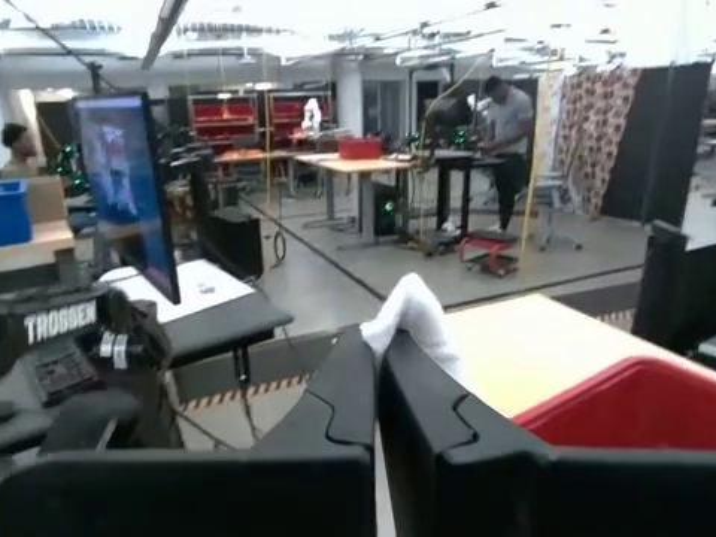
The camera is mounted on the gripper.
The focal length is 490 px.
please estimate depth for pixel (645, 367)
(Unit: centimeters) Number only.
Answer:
81.9
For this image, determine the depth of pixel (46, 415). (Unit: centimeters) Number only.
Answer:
95.0
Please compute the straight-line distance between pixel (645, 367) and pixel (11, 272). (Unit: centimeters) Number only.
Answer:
248.8
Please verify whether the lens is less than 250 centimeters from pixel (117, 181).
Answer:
Yes
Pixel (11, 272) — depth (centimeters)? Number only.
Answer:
215.3
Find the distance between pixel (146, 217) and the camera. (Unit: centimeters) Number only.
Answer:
103.8
